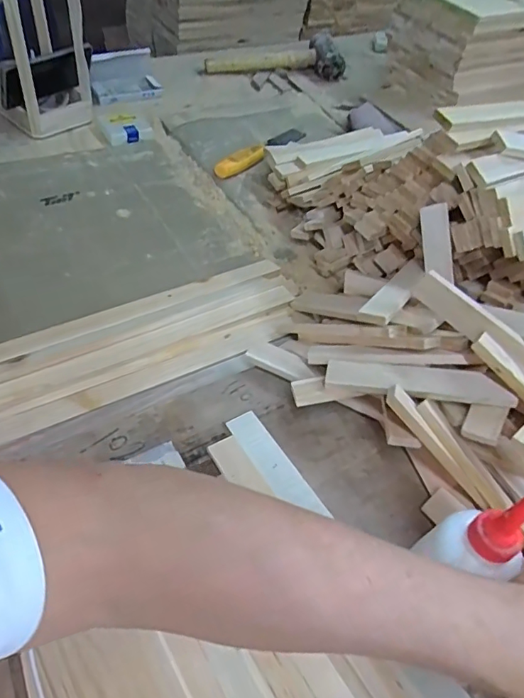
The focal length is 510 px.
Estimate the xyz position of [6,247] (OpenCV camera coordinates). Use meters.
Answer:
(-0.345, -0.137, 0.682)

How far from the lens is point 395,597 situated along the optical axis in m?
0.226

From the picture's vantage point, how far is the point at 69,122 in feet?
2.804

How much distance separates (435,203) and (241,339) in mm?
252

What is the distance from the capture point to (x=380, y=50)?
1.213m

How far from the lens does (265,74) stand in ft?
3.435

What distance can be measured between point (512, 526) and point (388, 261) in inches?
14.45

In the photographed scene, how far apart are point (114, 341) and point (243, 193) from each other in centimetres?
34.4

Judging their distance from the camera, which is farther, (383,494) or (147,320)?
(147,320)

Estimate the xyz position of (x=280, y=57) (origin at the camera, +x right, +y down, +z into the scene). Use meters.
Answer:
(0.039, -0.603, 1.045)

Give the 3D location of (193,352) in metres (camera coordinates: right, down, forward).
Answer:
(-0.076, 0.004, 0.558)

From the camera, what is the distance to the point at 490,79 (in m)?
0.916

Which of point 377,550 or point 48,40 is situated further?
point 48,40

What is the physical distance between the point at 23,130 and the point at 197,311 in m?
0.498

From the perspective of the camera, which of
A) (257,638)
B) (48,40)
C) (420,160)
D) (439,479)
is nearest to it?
(257,638)

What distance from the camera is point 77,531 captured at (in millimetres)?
193

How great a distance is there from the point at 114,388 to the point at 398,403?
28.1 centimetres

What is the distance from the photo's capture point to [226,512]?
0.218m

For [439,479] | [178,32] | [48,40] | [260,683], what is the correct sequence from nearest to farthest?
[260,683] → [439,479] → [48,40] → [178,32]

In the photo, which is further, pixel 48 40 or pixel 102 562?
pixel 48 40

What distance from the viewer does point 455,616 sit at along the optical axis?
232mm

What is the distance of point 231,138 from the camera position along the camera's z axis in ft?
2.791

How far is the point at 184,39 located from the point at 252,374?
1382 mm
